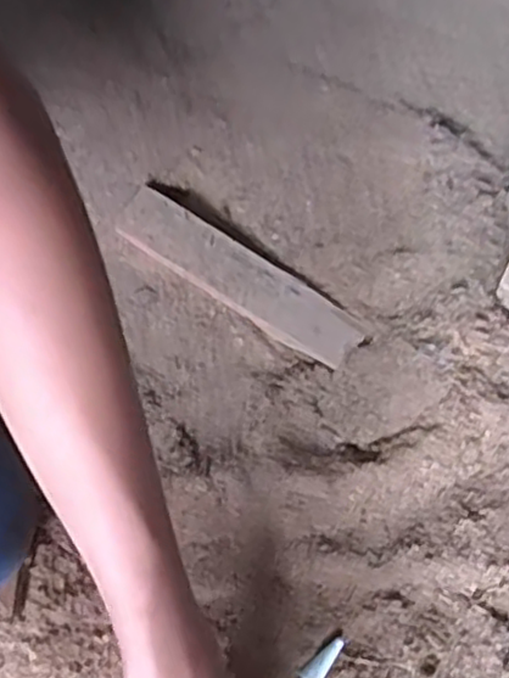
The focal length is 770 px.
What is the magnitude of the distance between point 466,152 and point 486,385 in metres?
0.213

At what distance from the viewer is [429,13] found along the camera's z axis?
2.349ft

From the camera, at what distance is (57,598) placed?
1.487 ft

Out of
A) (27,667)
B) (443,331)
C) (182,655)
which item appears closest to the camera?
(182,655)

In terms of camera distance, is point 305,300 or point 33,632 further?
point 305,300

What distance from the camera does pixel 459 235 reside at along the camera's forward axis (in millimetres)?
576

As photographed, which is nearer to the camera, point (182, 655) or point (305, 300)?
point (182, 655)

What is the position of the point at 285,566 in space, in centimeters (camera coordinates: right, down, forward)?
(1.9, 14.3, 46.7)

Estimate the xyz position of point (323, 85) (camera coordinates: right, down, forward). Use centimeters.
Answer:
(5.9, -20.0, 68.2)

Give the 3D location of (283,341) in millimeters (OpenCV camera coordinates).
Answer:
(21, 4, 560)

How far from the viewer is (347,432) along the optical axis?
1.683ft

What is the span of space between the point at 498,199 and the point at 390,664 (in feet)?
1.151

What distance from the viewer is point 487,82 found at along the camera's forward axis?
68.0 cm

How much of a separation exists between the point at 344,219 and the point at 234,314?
113 millimetres

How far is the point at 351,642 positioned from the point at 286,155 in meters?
0.380

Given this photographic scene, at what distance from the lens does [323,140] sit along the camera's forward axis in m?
0.639

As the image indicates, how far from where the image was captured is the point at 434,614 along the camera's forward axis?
1.438ft

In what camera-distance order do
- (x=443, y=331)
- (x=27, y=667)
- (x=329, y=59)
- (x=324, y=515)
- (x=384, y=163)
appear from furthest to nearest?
(x=329, y=59), (x=384, y=163), (x=443, y=331), (x=324, y=515), (x=27, y=667)

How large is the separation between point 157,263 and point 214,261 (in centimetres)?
4.3

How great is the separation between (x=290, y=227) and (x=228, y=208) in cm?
5.1

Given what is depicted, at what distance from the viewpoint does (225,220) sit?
2.005 ft

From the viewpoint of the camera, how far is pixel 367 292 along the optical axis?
0.574 meters

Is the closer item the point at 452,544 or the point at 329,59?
the point at 452,544
